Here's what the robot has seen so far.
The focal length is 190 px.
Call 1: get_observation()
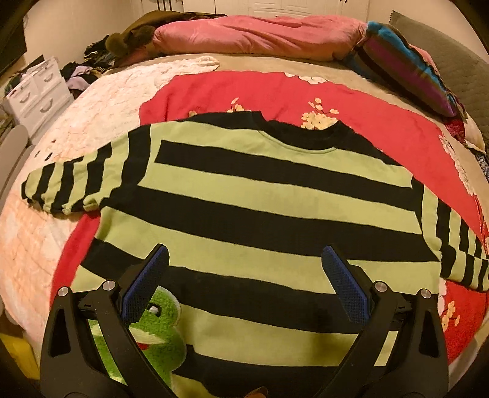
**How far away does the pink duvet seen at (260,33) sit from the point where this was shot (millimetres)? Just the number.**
508

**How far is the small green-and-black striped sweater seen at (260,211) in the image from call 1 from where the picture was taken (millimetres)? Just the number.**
202

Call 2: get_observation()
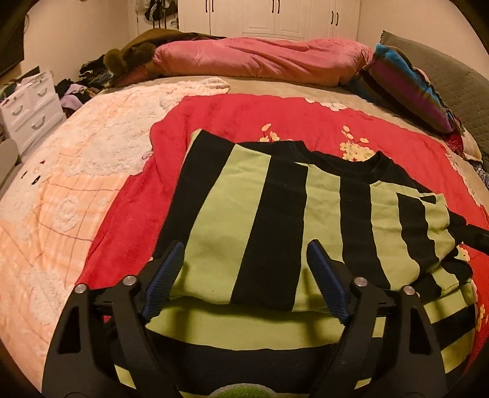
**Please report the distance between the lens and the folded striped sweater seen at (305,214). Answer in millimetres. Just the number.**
163

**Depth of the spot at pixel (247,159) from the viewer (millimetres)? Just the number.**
192

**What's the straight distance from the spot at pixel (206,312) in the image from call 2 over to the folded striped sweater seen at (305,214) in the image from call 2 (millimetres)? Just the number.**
118

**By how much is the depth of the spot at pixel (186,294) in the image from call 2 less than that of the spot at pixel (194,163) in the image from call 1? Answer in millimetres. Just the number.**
125

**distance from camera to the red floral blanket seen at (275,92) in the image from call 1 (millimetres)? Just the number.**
346

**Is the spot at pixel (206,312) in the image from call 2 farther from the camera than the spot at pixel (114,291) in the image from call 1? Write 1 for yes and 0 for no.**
1

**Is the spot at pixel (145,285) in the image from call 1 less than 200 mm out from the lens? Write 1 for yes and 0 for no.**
1

